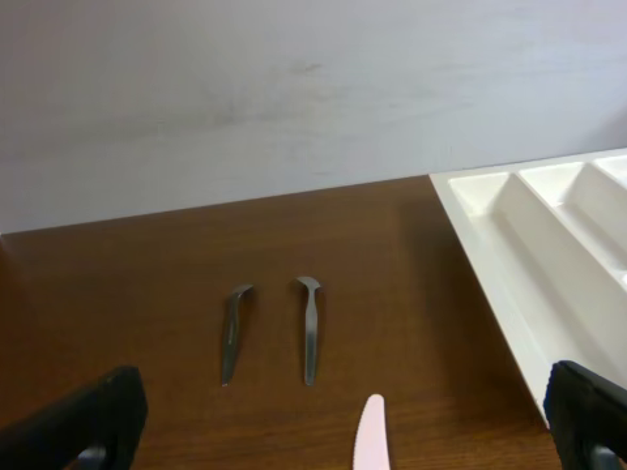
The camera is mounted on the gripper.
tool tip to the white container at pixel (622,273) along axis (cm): 19
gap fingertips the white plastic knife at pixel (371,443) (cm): 20
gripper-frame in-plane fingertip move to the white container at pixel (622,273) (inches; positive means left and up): (-8, -3)
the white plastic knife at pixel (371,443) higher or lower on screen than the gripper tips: lower
